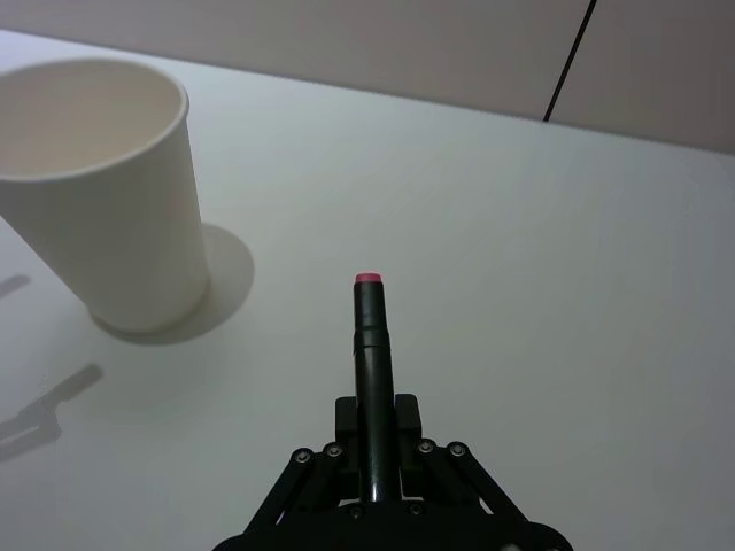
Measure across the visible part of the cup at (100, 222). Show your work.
Physical span ~ 12.8 cm
Opposite edges: (82, 59), (113, 328)
Span in pixels = sqrt((113 - 82)**2 + (328 - 59)**2) = 271 px
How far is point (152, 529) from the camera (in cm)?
18.2
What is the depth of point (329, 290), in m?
0.267
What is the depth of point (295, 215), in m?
0.305
